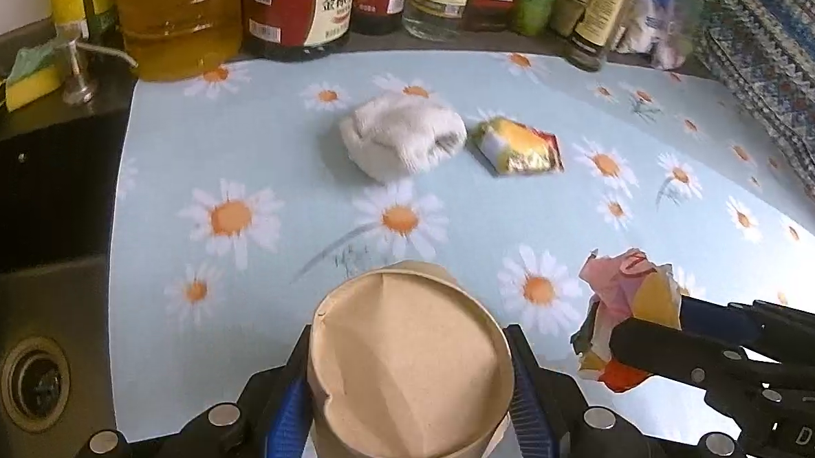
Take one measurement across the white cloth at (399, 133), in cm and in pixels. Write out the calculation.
True size ≈ 7.4 cm
Endpoints: (349, 154), (455, 112)
Apparent size = √((455 - 349)² + (154 - 112)²) = 114 px
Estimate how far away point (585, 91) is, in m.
0.420
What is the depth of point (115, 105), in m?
0.276
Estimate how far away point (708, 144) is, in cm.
43.7
